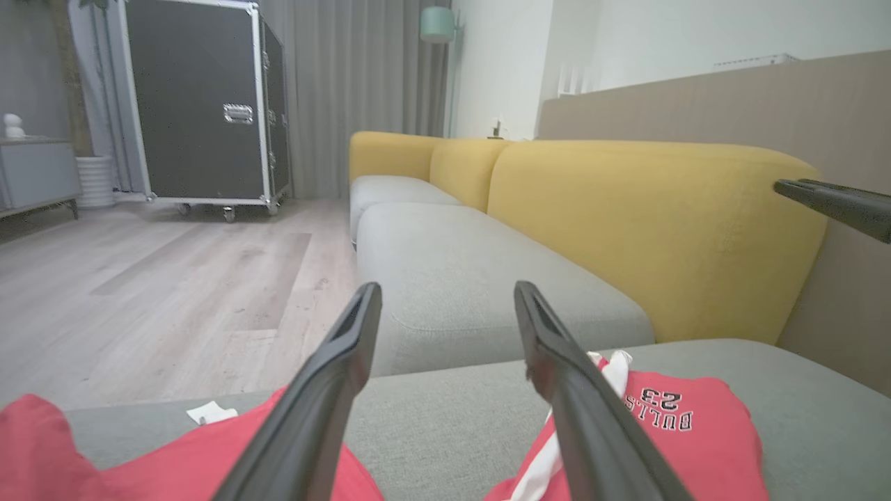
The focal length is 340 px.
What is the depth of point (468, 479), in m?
0.26
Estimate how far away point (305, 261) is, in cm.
169.1
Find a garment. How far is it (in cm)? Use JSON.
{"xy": [691, 415], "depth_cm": 30.9}
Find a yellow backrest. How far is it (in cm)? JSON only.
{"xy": [663, 214], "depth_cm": 72.4}
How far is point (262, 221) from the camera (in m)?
2.32
